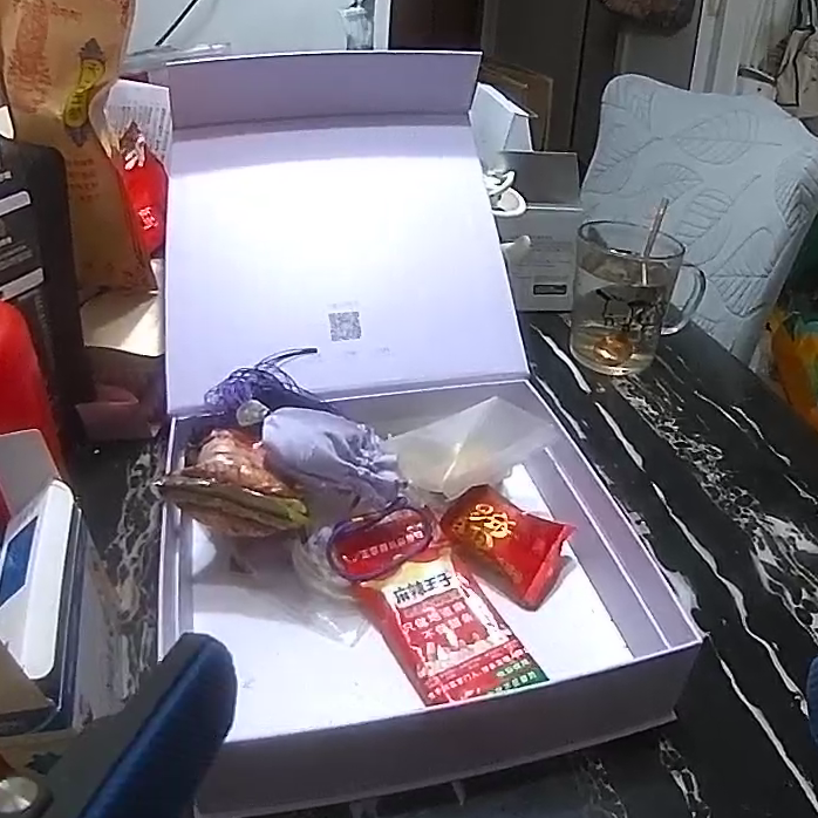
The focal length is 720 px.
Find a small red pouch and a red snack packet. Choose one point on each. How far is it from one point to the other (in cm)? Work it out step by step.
Small red pouch: pixel (508, 540), depth ≈ 37.3 cm
Red snack packet: pixel (455, 622), depth ≈ 33.4 cm
Offset across the image ≈ 4.2 cm
Depth offset = 37.3 − 33.4 = 3.9 cm
Straight-line distance = √(offset across the image² + depth offset²) = √(4.2² + 3.9²) = 5.7 cm
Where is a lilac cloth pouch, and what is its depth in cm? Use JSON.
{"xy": [332, 452], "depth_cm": 34.2}
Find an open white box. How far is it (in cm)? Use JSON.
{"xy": [636, 675], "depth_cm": 28.2}
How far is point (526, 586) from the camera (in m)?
0.367
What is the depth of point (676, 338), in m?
0.658
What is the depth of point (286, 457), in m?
0.335
